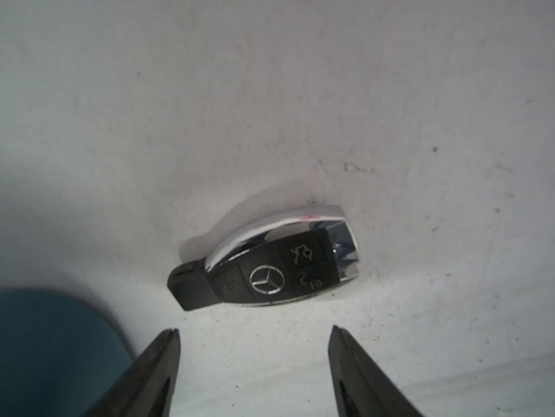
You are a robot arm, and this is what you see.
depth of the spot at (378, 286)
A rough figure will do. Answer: 4 inches
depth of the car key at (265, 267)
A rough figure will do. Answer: 3 inches
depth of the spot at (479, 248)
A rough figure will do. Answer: 4 inches
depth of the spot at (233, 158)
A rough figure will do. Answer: 3 inches
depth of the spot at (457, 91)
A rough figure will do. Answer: 3 inches
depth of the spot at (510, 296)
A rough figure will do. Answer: 4 inches
